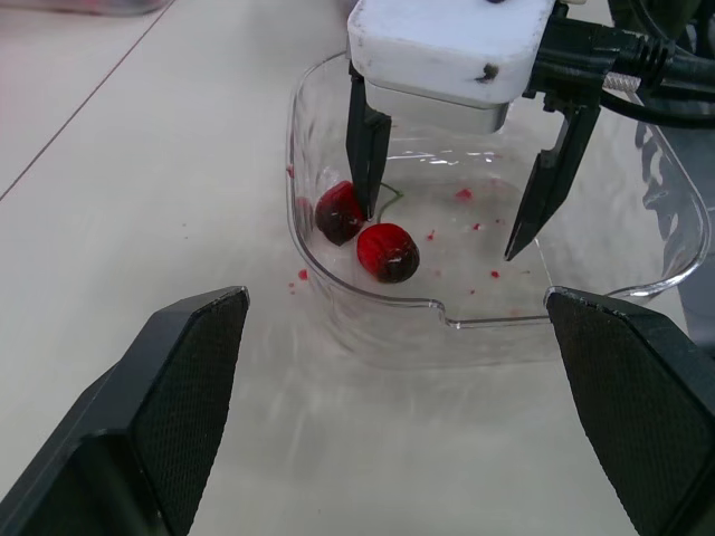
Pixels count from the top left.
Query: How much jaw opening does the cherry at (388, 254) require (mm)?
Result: Roughly 33 millimetres.
